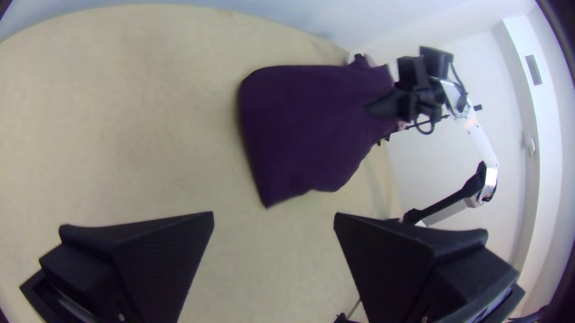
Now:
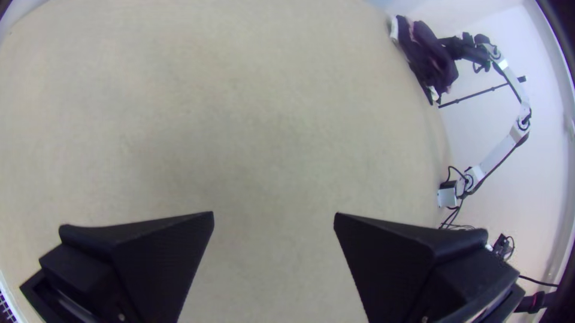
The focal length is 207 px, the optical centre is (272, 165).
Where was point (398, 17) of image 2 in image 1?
[357, 56]
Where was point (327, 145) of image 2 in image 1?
[269, 226]
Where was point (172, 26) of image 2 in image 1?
[119, 112]
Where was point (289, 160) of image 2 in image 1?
[236, 248]
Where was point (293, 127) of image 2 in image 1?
[238, 218]
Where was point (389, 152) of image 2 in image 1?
[329, 213]
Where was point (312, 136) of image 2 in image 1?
[256, 221]
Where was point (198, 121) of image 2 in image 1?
hidden
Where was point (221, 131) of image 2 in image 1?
hidden
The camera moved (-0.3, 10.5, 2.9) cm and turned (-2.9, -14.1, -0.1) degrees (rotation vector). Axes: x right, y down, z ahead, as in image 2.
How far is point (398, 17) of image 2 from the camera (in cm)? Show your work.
Same point in image 1: (357, 56)
Lens distortion: too large to triangulate
Estimated depth ~ 48.5 cm
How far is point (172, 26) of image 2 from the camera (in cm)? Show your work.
Same point in image 1: (119, 112)
Lens distortion: too large to triangulate
Estimated depth ~ 19.8 cm
